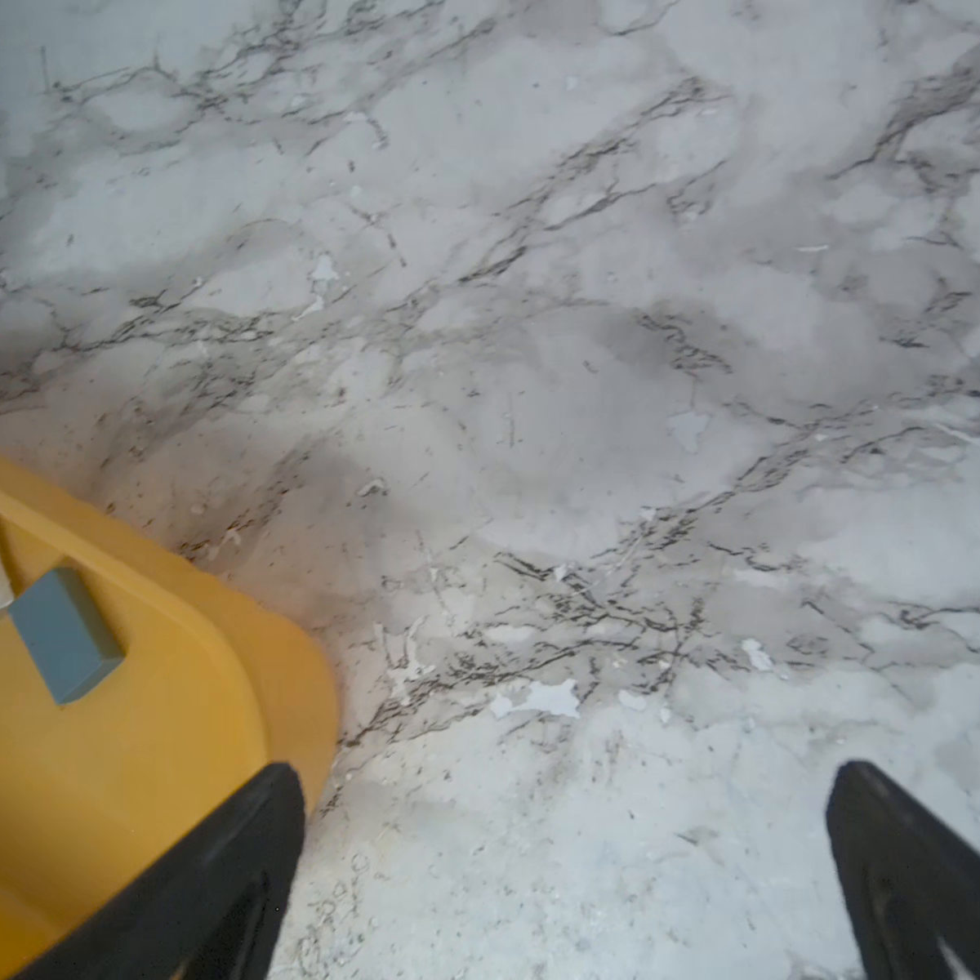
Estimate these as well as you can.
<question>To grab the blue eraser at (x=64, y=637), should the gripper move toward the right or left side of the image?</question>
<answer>left</answer>
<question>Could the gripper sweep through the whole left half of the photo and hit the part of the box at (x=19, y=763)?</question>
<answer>yes</answer>
